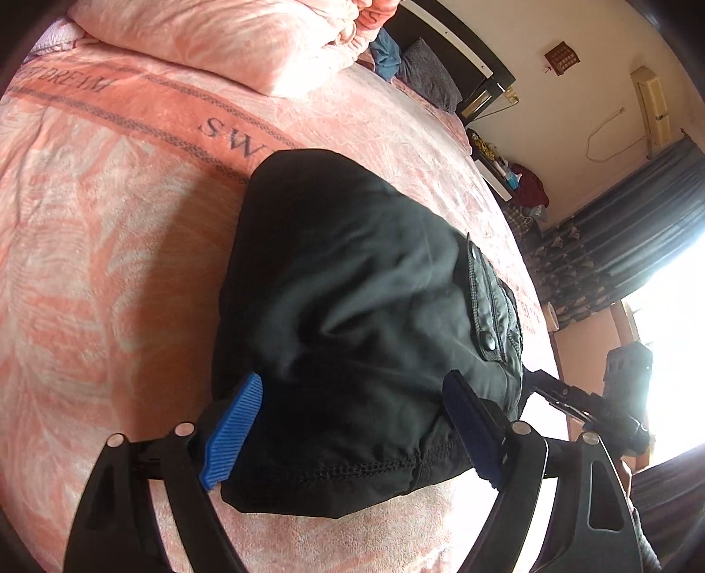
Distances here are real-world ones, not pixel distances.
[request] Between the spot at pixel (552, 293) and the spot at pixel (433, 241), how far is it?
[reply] 2.49 m
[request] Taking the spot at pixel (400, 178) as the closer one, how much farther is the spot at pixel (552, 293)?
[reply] 1.55 m
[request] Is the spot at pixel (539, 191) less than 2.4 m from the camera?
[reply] yes
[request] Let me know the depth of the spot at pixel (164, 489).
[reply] 0.09 m
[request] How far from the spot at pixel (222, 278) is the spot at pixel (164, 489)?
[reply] 0.14 m
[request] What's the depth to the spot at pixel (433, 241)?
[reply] 0.20 m
